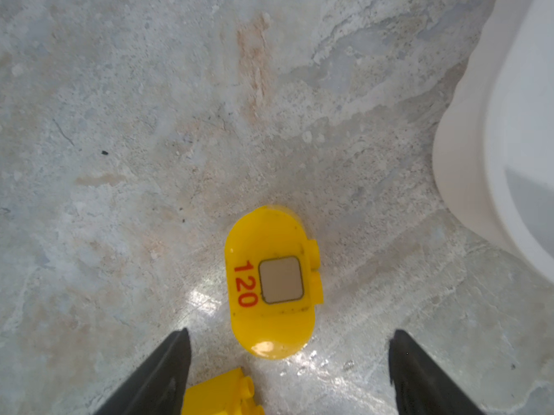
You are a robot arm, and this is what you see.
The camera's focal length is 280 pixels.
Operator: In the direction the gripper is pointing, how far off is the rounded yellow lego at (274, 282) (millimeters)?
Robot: Roughly 36mm
